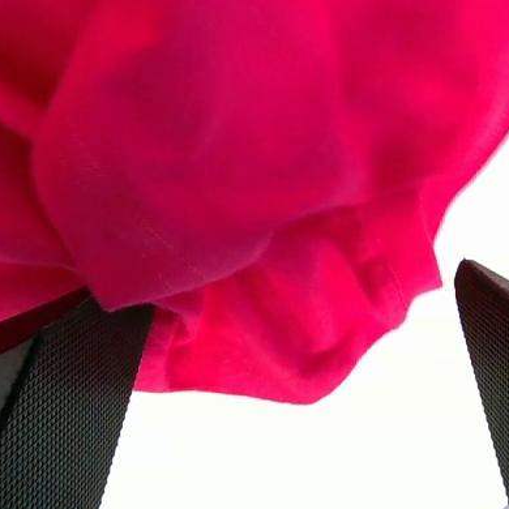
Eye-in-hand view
Operator: Gripper aimed at the cloth at (218, 108), within 3.5 centimeters? Return a boolean.
Robot: False
